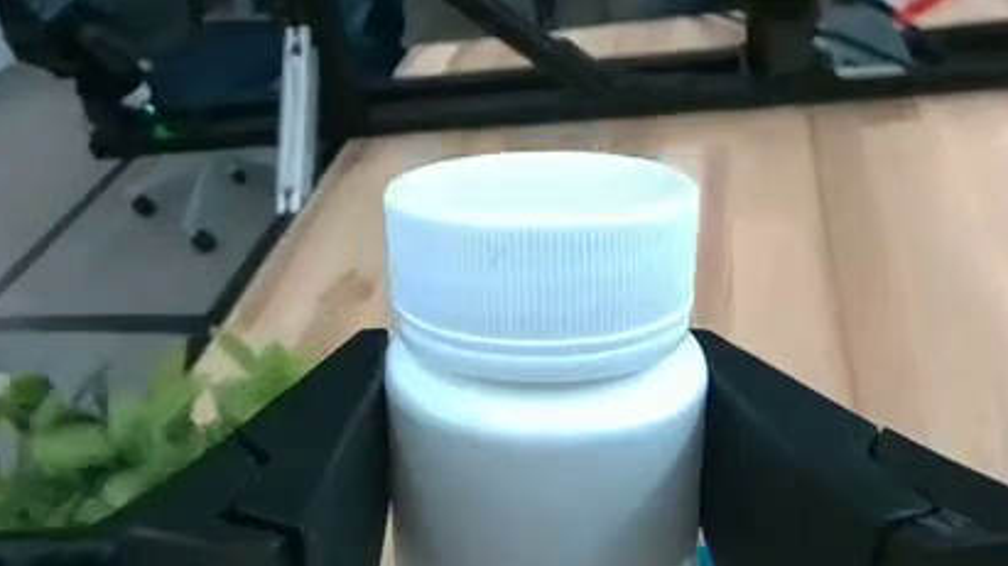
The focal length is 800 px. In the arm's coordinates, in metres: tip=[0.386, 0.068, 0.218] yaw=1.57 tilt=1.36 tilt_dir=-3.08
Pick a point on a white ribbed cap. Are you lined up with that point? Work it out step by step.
White ribbed cap: pixel (543, 241)
Spot straight below the gripper: (553, 371)
Gap right in the image: about 0.004 m
Gap up in the image: about -0.020 m (measured parallel to the ground, though from here the point appears above the landing spot)
Image right, in the arm's axes = (cos(yaw), sin(yaw)) = (cos(1.57), sin(1.57)) = (0.001, 1.000)
Image up, in the arm's axes = (-sin(yaw), cos(yaw)) = (-1.000, 0.001)
Move = gap right * image right + gap up * image up = 0.004 * (0.001, 1.000) + (-0.020) * (-1.000, 0.001) = (0.020, 0.004) m
Goal = tip + move = (0.386, 0.068) + (0.020, 0.004) = (0.406, 0.072) m
Length of the move = sqrt(0.020^2 + 0.004^2) = 0.02040 m
Lined up (within 0.02 m)? 0.02040 >= 0.02, so no
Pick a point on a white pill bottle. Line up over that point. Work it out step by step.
White pill bottle: pixel (548, 378)
Spot straight below the gripper: (553, 371)
Gap right in the image: about 0.002 m
Gap up in the image: about -0.024 m
Image right, in the arm's axes = (cos(yaw), sin(yaw)) = (cos(1.57), sin(1.57)) = (0.001, 1.000)
Image up, in the arm's axes = (-sin(yaw), cos(yaw)) = (-1.000, 0.001)
Move = gap right * image right + gap up * image up = 0.002 * (0.001, 1.000) + (-0.024) * (-1.000, 0.001) = (0.024, 0.002) m
Goal = tip + move = (0.386, 0.068) + (0.024, 0.002) = (0.410, 0.070) m
Length of the move = sqrt(0.024^2 + 0.002^2) = 0.024 m
Lined up before moving (within 0.02 m)? 0.024 >= 0.02, so no
